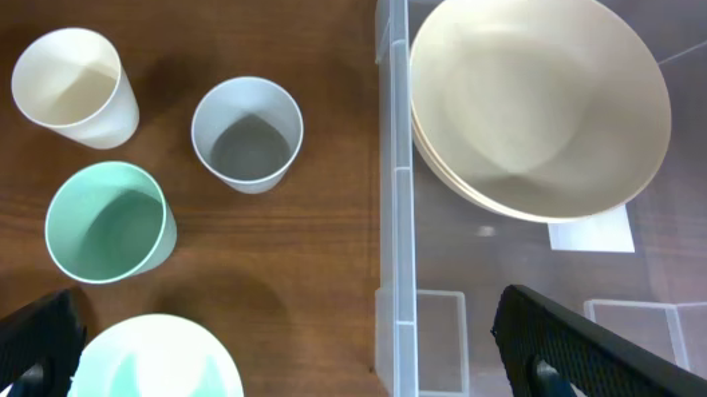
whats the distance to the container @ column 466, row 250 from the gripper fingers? ~307 mm
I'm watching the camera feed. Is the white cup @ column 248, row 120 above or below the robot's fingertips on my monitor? above
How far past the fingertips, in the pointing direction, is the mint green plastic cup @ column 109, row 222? ~217 mm
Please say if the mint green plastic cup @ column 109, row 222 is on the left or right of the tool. left
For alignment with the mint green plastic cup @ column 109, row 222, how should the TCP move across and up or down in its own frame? 147 mm left, 127 mm down
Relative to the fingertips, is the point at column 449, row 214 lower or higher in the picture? higher
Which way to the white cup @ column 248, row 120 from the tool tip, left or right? left
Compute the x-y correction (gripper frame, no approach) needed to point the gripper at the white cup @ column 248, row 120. 38 mm left, 61 mm down
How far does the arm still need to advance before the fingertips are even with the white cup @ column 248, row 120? ~270 mm
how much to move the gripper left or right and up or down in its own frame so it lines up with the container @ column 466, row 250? 145 mm right, 157 mm down
